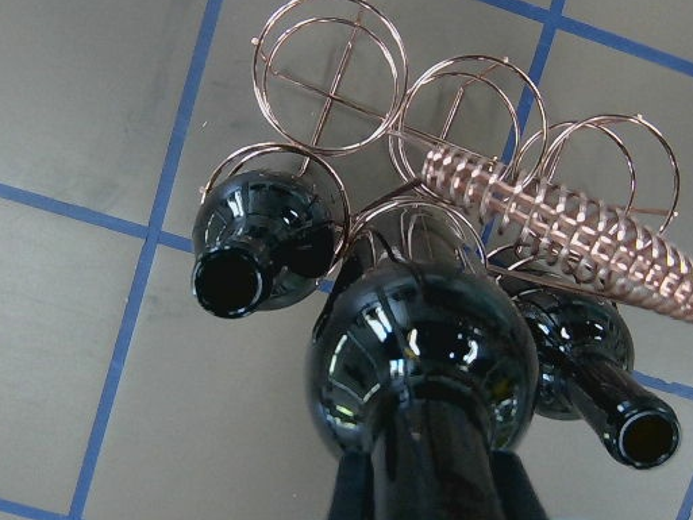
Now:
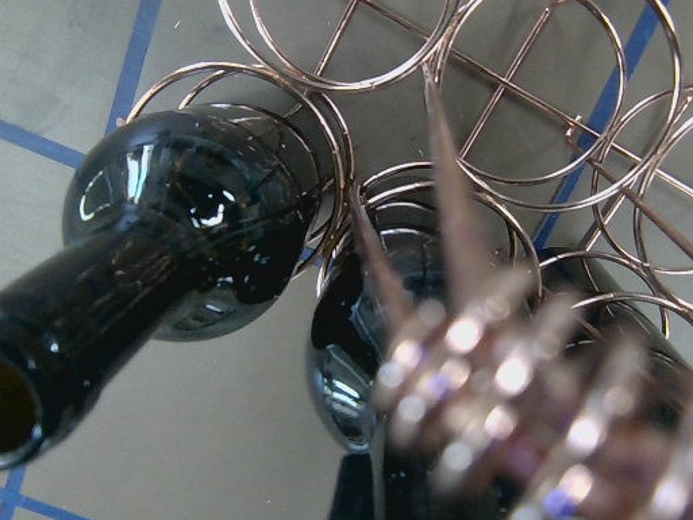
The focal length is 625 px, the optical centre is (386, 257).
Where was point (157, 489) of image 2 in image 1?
[201, 497]
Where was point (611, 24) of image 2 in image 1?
[505, 95]
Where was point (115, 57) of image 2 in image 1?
[160, 151]
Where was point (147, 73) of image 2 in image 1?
[184, 160]
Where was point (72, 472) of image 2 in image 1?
[127, 491]
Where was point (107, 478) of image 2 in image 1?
[158, 493]
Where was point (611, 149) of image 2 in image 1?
[519, 180]
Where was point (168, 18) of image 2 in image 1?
[198, 120]
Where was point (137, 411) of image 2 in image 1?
[182, 428]
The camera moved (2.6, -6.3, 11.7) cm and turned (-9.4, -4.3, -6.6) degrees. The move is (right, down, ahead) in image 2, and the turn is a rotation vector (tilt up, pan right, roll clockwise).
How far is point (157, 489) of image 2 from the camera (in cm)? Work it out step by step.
Same point in image 1: (201, 497)
Lens distortion: small
Corrected for the turn = (201, 497) rotated by (9.4, 4.3, 6.6) degrees = (239, 364)
Shift in y = 364 - 489 = -125 px
Pixels from centre = 364 - 257 = 107 px
Depth = (focal length × move down - pixels from centre × move ahead) / shift = (625 × (-6.3) - 107 × 11.7) / (-125) = (-3937.5 - 1251.9) / (-125) = -5189.4 / (-125) = 41.5 cm
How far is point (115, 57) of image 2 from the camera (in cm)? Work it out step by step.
Same point in image 1: (160, 151)
Lens distortion: small
Corrected for the turn = (160, 151) rotated by (9.4, 4.3, 6.6) degrees = (223, 22)
Shift in x = 223 - 115 = 108 px
Pixels from centre = 223 - 386 = -163 px
Depth = (focal length × move right - pixels from centre × move ahead) / shift = (625 × 2.6 - (-163) × 11.7) / 108 = (1625 - (-1907.1)) / 108 = 3532.1 / 108 = 32.7 cm
